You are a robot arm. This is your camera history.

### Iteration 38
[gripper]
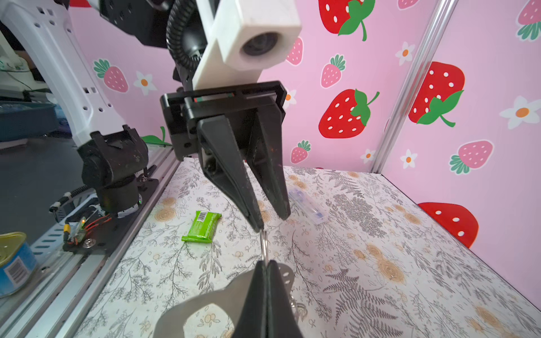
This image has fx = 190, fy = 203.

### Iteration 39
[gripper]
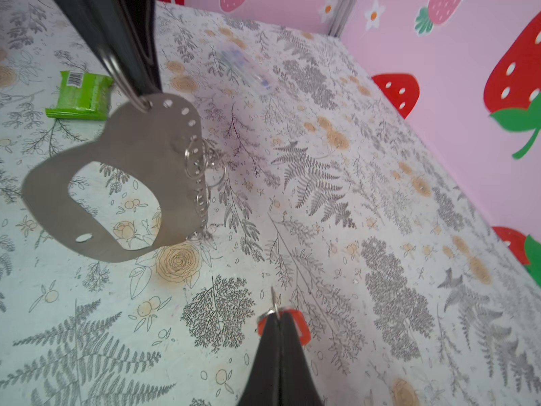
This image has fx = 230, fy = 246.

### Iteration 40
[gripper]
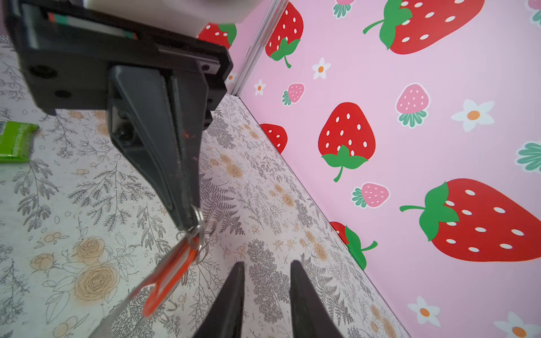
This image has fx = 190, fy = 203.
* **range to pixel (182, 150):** 102 millimetres
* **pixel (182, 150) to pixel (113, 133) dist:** 55 millimetres
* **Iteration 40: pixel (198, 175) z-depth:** 108 millimetres
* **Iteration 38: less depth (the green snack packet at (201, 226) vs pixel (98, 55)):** The green snack packet at (201, 226)
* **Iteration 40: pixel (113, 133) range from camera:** 119 millimetres
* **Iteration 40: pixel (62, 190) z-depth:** 264 millimetres
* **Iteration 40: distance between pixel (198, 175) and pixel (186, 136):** 21 millimetres
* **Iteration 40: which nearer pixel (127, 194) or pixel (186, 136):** Pixel (186, 136)
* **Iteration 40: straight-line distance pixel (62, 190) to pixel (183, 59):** 299 millimetres
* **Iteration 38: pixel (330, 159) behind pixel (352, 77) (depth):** 125 millimetres
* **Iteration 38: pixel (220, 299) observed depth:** 270 millimetres
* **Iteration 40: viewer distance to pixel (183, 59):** 108 millimetres
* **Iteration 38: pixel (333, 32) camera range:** 563 millimetres
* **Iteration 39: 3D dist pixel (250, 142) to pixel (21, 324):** 274 millimetres
